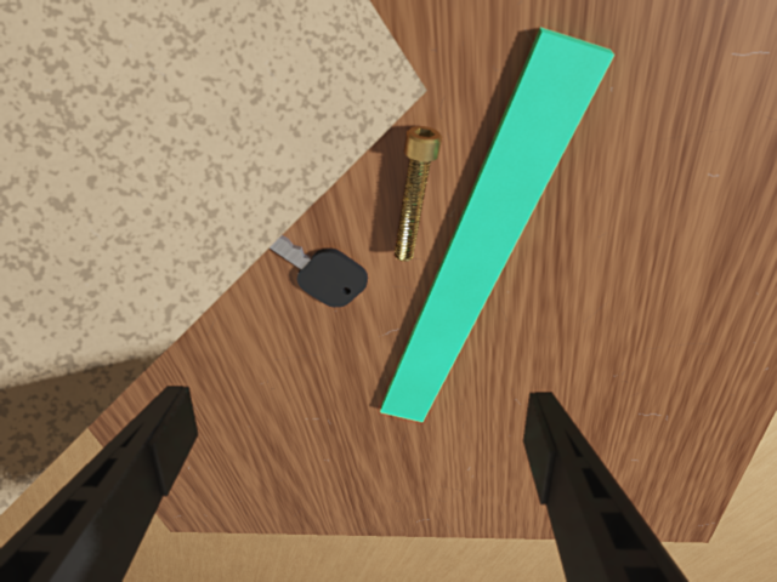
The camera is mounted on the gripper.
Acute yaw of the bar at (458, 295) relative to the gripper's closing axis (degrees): 75°
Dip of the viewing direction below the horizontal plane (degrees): 49°
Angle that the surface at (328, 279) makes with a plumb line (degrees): 90°
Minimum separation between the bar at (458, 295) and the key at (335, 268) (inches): 1in
